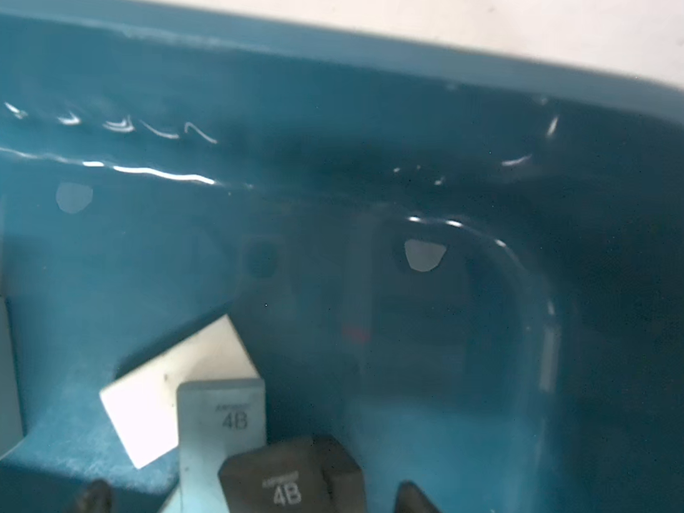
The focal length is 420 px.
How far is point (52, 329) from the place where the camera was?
120 mm

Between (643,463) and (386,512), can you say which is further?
(386,512)

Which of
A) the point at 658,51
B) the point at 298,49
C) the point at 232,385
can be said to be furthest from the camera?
the point at 658,51

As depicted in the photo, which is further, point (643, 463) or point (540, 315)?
point (540, 315)

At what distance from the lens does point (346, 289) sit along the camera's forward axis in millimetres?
139

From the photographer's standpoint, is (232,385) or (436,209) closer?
(232,385)

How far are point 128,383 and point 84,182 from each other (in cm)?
6.2

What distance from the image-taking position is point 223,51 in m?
0.074

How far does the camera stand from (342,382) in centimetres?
13.9

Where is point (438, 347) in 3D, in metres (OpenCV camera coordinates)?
(0.029, 0.027, 0.145)

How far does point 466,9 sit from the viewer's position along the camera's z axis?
151 millimetres

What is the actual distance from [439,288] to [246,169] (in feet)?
0.231

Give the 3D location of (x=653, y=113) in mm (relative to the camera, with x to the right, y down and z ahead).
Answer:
(50, -22, 85)

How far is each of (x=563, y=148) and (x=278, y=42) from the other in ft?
0.204

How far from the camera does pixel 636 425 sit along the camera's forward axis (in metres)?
0.123

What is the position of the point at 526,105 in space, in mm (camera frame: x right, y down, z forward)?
(32, -25, 86)

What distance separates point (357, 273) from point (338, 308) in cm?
1.2

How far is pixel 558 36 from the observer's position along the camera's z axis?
0.512 ft

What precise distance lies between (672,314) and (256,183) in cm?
10.7

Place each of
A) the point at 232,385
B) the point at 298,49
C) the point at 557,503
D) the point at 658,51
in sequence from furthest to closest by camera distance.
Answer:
the point at 658,51, the point at 557,503, the point at 232,385, the point at 298,49

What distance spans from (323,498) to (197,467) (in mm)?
36

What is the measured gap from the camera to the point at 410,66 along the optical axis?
7.9 cm

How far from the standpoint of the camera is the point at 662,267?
114 mm
